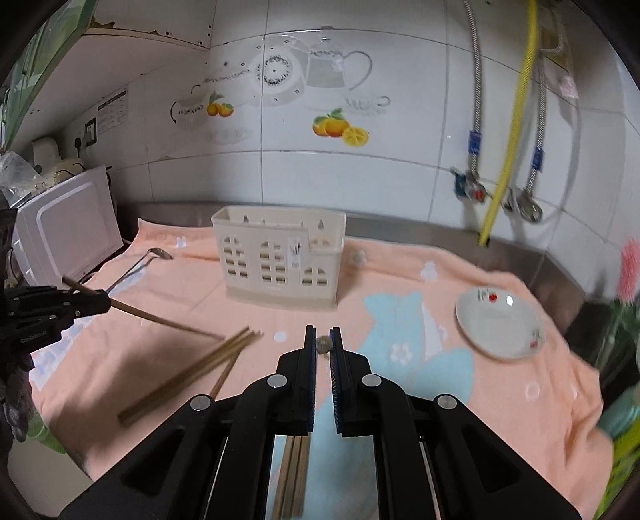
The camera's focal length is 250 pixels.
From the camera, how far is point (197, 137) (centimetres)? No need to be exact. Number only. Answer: 42
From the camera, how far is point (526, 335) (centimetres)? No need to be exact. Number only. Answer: 30
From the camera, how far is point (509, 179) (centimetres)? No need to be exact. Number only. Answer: 33
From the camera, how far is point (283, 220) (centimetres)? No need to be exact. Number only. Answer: 38
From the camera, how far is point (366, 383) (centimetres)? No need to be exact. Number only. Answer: 8
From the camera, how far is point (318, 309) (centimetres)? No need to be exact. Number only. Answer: 39
